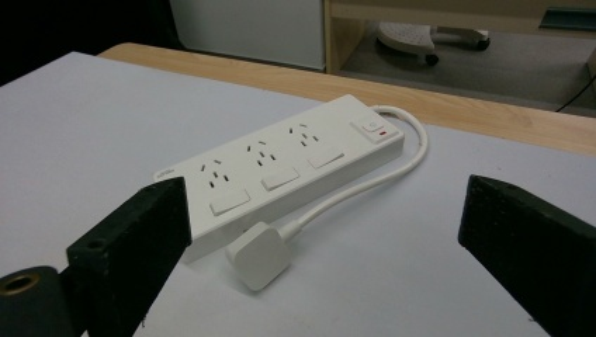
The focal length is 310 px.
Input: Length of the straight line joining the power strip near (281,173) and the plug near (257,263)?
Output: Just about 0.08 meters.
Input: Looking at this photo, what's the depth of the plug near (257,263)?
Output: Approximately 0.20 meters.
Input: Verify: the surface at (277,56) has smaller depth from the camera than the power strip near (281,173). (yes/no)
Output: no
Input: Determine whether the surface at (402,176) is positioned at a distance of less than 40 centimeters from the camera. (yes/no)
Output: yes
